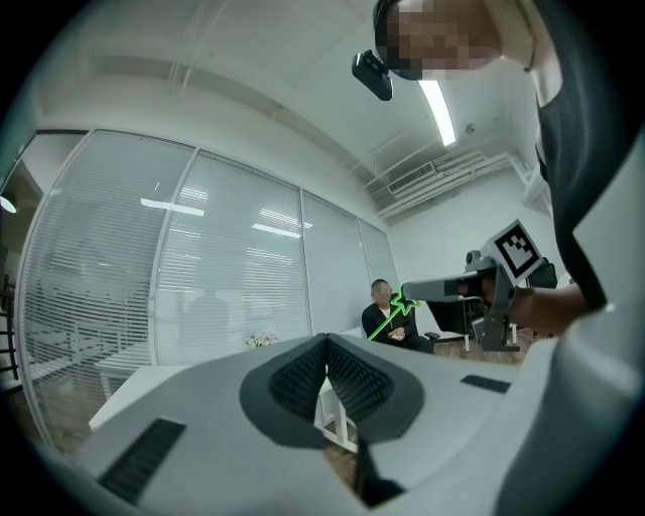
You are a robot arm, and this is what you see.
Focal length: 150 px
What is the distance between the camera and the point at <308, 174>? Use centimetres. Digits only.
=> 181.4
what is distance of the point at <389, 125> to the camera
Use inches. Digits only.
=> 73.1
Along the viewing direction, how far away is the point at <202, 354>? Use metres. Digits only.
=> 0.635
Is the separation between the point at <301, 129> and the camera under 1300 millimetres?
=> no
